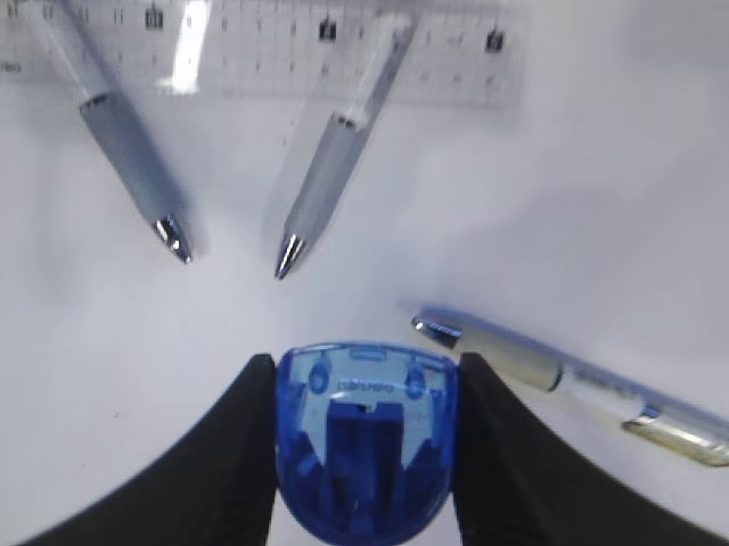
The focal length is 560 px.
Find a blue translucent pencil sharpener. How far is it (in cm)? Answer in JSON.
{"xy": [366, 435], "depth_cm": 9.8}
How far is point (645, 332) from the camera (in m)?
0.206
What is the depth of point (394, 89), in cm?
18.3
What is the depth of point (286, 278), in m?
0.197
